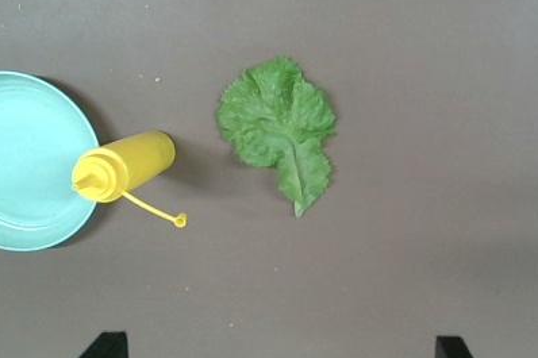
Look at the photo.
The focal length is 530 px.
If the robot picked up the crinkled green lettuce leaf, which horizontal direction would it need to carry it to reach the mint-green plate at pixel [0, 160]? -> left
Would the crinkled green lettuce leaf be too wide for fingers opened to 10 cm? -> Yes.
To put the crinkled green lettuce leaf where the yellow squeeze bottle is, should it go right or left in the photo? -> left
